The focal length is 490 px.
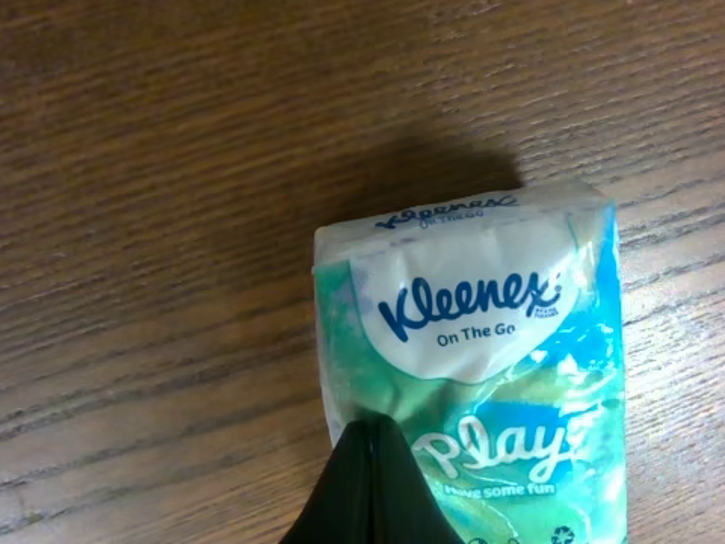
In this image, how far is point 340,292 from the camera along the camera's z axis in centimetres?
8.6

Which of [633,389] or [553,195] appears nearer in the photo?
[553,195]

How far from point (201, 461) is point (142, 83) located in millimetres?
78

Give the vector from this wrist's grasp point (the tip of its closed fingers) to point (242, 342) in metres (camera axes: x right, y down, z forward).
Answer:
(-0.027, -0.019, 0.008)

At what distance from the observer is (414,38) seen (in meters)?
0.095

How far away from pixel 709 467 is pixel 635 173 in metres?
0.091

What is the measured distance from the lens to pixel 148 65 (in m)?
0.088

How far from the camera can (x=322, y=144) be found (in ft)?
0.317

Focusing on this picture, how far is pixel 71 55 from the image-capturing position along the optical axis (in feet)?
0.282

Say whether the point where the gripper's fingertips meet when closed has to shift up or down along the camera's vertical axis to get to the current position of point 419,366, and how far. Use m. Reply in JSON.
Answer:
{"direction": "up", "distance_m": 0.017}

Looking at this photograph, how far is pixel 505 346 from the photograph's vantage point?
0.279 ft

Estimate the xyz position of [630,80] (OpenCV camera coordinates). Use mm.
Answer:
(58, -42, 105)

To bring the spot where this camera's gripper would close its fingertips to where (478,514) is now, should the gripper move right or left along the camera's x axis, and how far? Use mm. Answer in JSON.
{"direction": "right", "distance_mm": 20}

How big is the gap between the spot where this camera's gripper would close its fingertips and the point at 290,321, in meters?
0.030

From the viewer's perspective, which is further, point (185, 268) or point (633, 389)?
point (633, 389)

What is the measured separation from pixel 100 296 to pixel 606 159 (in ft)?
0.362

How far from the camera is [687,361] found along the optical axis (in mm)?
126

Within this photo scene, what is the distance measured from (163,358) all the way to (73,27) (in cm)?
6.3

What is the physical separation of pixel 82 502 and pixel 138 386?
1.17 inches

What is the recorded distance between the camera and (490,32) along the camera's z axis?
9.7cm

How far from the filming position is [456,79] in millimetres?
98

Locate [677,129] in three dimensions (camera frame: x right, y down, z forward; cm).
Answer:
(7.2, -3.3, 10.9)

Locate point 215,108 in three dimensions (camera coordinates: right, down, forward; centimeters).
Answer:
(-2.7, -3.0, 9.2)

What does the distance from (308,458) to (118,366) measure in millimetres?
46
